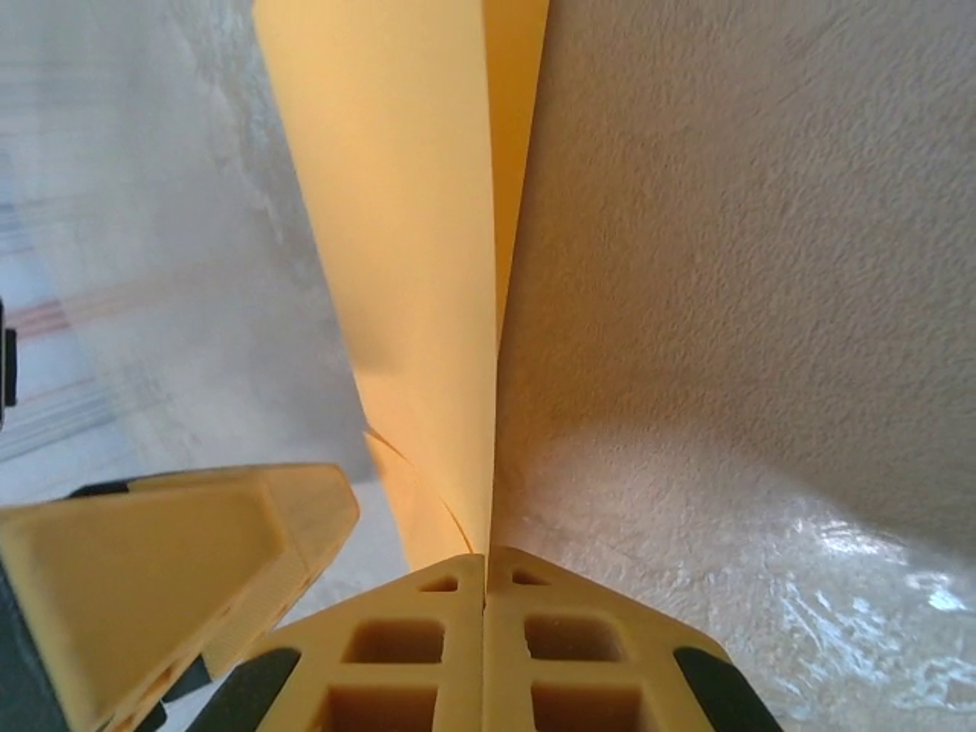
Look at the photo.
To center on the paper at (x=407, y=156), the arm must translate left.
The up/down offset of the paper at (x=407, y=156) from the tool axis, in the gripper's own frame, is 2.1 inches up.
